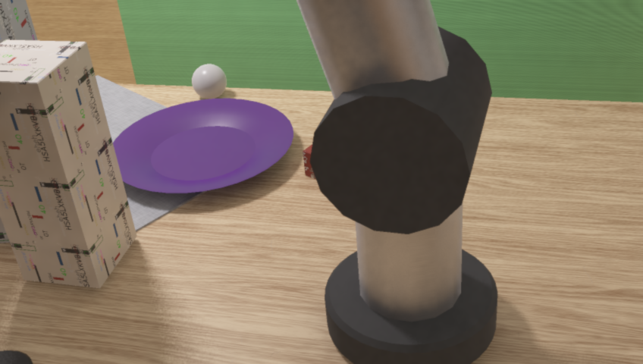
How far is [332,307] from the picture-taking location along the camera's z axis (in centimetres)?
59.4

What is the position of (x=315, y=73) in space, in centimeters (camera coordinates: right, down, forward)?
(-0.9, -18.2, 131.6)

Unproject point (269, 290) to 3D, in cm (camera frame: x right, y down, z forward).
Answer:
(-4.4, 9.2, 66.9)

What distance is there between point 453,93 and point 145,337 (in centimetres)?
32.2

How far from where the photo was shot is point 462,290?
0.598 m

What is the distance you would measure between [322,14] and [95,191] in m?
0.300

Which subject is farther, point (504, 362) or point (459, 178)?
point (504, 362)

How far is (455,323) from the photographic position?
569 mm

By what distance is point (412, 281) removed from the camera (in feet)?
1.816

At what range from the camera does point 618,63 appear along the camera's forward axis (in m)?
1.187

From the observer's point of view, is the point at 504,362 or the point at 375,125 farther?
the point at 504,362

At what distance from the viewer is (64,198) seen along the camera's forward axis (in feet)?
2.086

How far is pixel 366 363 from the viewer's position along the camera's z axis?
575 millimetres

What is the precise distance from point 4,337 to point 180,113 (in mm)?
358

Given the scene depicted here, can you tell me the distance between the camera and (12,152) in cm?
62.2

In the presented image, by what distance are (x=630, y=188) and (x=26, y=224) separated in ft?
1.803

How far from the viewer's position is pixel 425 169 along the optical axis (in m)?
0.479

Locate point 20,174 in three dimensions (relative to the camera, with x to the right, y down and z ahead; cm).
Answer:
(-24.2, -0.6, 63.3)

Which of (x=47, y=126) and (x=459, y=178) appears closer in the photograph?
(x=459, y=178)

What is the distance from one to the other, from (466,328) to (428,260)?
6.1cm

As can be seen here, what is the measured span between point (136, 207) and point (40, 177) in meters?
0.167

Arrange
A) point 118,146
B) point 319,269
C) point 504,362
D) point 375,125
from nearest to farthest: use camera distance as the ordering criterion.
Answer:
point 375,125 → point 504,362 → point 319,269 → point 118,146

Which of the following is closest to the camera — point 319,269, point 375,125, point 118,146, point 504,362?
point 375,125
